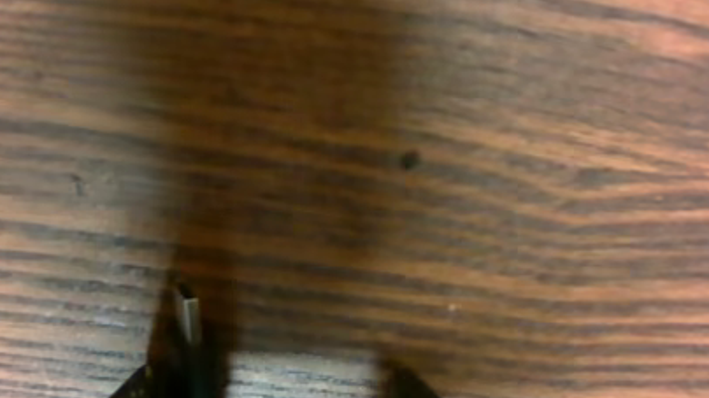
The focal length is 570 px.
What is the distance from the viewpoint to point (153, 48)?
0.077 metres

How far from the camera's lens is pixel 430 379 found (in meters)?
0.100

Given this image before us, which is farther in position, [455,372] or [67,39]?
[455,372]

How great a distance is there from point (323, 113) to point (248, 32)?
16 mm

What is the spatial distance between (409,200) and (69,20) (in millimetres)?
56

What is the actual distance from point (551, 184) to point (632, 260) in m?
0.020

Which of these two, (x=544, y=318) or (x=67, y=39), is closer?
(x=67, y=39)

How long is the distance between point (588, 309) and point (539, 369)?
0.013 m

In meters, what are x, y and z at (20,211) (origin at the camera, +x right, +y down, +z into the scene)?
(-0.051, 0.002, 0.081)

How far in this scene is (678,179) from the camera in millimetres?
93

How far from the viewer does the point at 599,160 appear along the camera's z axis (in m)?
0.090

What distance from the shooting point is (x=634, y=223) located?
95 mm

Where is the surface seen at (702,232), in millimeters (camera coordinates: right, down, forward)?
(55, 5, 97)

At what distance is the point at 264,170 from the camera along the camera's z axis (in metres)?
0.084

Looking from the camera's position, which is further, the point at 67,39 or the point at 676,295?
the point at 676,295

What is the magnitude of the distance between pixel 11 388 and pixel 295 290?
0.169 feet

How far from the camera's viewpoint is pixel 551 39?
3.29 inches

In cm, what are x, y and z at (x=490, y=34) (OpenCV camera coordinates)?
(1.9, -2.3, 8.2)

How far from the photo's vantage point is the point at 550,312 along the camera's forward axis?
9.8 centimetres

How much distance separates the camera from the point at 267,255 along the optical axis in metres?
0.089

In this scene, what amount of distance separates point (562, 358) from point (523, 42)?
54 mm
